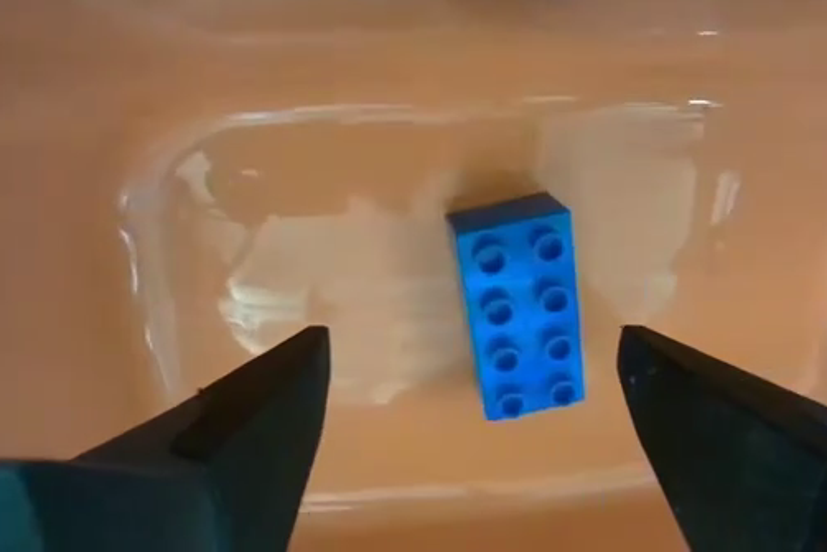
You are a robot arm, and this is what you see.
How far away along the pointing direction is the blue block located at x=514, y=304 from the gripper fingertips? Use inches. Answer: 2.0 in.
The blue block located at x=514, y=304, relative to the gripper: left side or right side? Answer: Right.
